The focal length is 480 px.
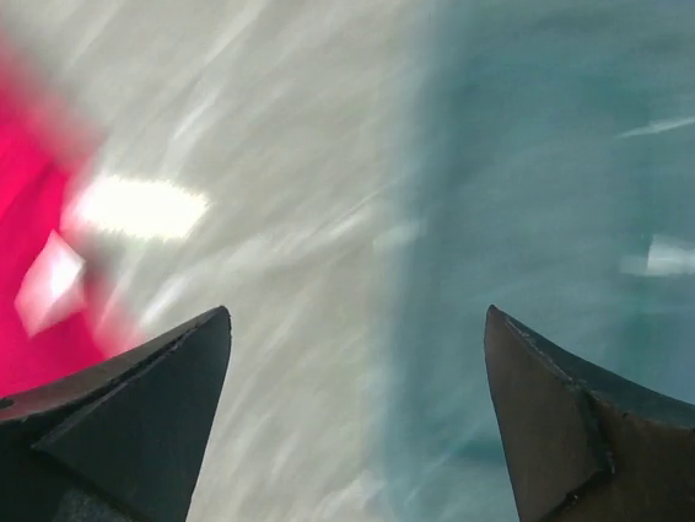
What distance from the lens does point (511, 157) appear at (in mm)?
338

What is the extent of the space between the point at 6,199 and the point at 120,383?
0.943 ft

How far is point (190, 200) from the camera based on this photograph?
32.2cm

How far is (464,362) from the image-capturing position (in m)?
0.340

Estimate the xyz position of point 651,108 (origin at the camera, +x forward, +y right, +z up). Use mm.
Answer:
(343, 225, 113)

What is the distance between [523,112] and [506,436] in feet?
0.912

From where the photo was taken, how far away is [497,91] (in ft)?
1.102

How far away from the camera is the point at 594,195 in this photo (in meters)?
0.344

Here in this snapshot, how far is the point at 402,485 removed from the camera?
1.112 feet

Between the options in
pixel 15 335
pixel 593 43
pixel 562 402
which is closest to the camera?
pixel 562 402

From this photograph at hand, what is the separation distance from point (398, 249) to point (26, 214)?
0.790 ft

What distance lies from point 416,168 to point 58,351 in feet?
0.867

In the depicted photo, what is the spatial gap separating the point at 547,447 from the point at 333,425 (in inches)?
10.13

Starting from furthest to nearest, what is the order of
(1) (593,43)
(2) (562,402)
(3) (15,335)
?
(1) (593,43) > (3) (15,335) > (2) (562,402)

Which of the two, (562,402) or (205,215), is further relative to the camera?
(205,215)

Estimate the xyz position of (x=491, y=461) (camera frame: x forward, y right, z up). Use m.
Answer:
(0.343, 0.105, -0.145)

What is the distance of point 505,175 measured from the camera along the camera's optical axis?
1.110 feet

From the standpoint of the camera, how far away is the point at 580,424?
77 millimetres

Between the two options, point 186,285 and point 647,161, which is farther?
point 647,161

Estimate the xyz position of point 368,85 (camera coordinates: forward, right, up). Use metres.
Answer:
(0.329, 0.015, 0.120)

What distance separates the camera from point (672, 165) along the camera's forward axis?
34.6cm

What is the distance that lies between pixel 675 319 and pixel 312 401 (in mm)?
276
